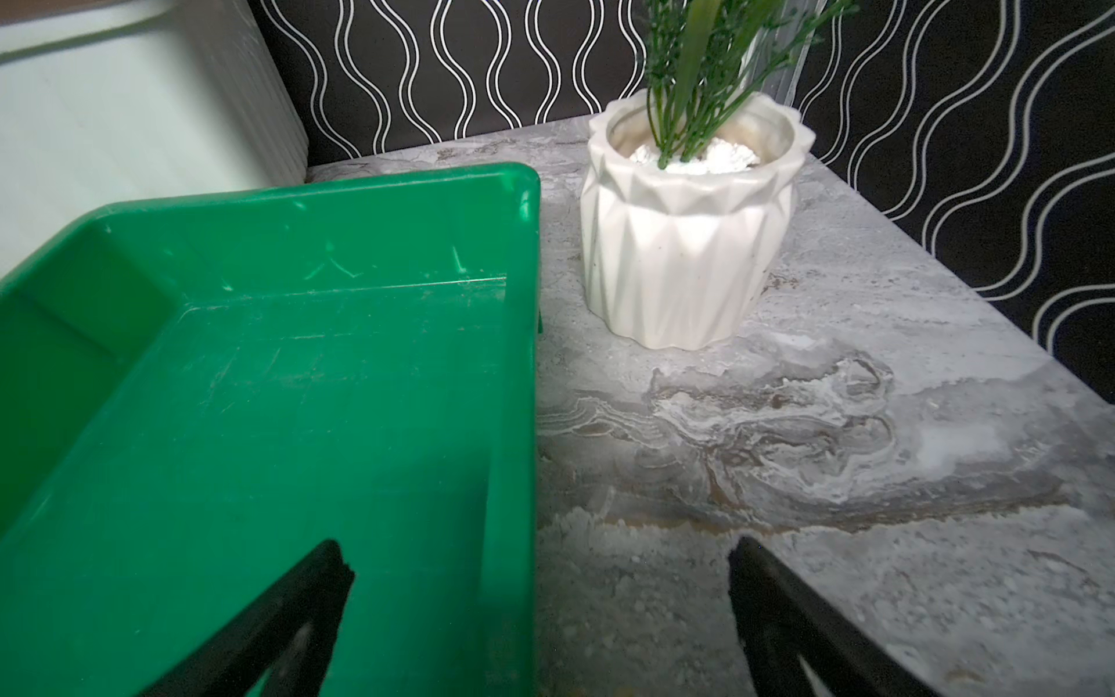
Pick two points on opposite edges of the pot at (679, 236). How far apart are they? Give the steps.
Real span ≈ 8.2 cm
Edge pixels: (581, 217), (788, 223)
Span in pixels = √((788 - 581)² + (223 - 217)²) = 207 px
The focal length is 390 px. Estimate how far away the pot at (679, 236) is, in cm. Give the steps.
Distance = focal length · real span / span in pixels = 390 · 8.2 / 207 = 15.4 cm
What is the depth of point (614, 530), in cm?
14.5
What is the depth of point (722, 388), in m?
0.18
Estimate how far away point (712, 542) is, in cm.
14.0
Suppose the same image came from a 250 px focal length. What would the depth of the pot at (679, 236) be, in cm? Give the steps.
Distance = focal length · real span / span in pixels = 250 · 8.2 / 207 = 9.9 cm
